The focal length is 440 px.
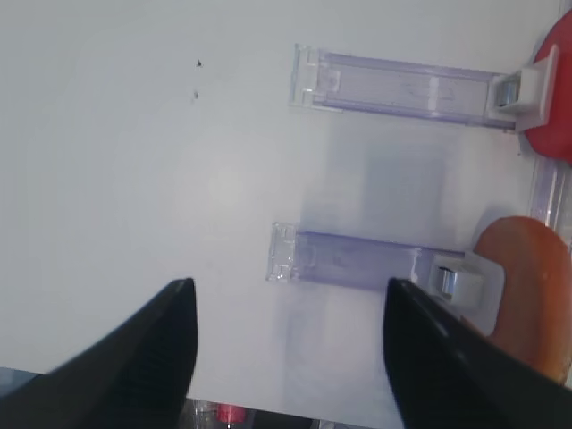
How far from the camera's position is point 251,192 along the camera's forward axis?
293mm

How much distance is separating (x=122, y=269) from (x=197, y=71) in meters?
0.143

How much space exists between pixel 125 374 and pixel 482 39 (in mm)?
288

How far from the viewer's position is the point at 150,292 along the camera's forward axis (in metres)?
0.299

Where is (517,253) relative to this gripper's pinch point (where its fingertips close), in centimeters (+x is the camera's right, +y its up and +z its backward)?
(11.4, -0.1, -10.0)

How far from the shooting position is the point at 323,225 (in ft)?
0.959

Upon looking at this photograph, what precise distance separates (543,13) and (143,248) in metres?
0.301

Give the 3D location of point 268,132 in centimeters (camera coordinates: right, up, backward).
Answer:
(-1.2, 4.1, -29.1)

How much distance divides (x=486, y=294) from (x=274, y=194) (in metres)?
0.139

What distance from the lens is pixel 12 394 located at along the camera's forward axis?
0.065 metres

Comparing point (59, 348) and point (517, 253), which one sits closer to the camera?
point (517, 253)

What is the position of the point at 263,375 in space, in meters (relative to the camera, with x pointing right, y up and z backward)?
(-0.016, -0.123, -0.299)

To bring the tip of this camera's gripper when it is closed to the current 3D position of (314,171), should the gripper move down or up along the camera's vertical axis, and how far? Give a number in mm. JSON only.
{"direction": "up", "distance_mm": 44}

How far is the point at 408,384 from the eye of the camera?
0.333ft

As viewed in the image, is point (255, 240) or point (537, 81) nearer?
point (537, 81)

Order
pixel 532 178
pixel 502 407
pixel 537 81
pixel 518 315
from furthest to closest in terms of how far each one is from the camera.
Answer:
pixel 532 178 → pixel 537 81 → pixel 518 315 → pixel 502 407

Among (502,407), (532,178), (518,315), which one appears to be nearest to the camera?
(502,407)

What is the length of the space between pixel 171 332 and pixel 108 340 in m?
0.014

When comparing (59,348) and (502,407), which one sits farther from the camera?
(59,348)

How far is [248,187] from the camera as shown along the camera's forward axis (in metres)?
0.293

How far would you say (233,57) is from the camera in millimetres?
289

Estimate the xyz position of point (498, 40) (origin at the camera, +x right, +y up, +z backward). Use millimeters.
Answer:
(134, 98, -281)

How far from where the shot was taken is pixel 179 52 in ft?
0.954

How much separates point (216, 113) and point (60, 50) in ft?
0.367

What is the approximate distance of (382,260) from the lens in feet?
0.957

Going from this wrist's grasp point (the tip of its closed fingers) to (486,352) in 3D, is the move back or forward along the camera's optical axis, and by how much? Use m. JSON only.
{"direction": "back", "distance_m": 0.040}

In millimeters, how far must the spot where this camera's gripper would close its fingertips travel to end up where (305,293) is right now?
179
